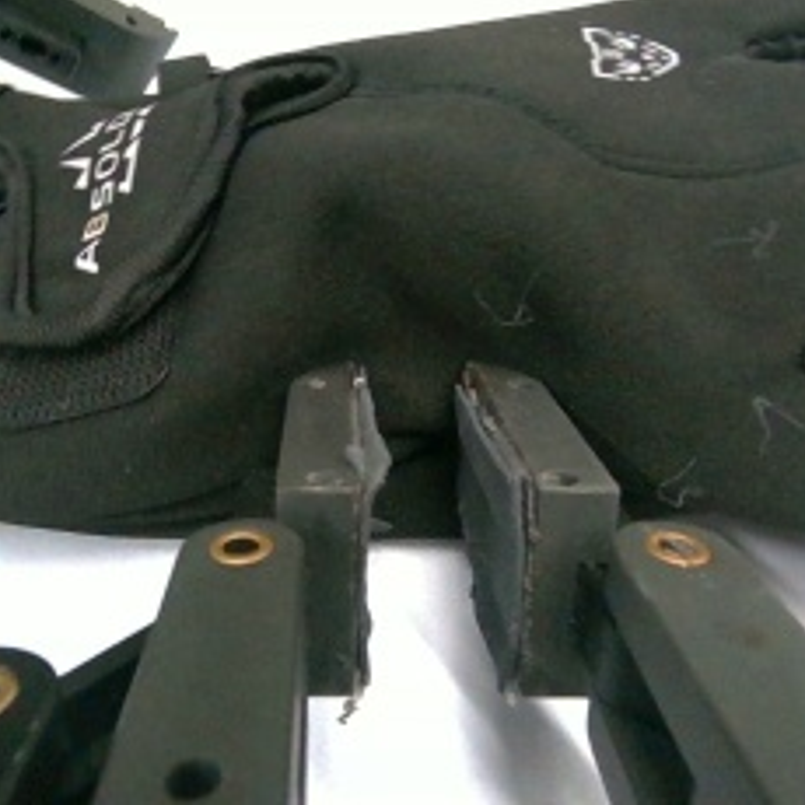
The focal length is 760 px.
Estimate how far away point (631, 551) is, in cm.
6.9
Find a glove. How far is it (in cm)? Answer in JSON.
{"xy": [708, 201], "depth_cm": 9.7}
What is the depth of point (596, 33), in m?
0.117
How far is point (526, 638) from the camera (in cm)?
7.8
